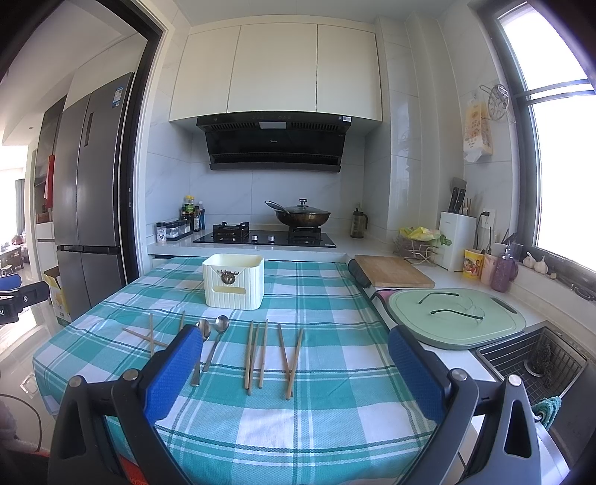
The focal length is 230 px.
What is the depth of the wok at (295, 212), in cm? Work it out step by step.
Physical size ≈ 30.4 cm
Edges: (275, 212), (330, 214)
Size in the image = sqrt((330 - 275)^2 + (214 - 212)^2) = 55 px
Depth = focal length * physical size / size in the image = 230 * 30.4 / 55 = 127.1 cm
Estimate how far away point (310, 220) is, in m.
1.221
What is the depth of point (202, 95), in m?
1.024
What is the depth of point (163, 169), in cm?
112.4
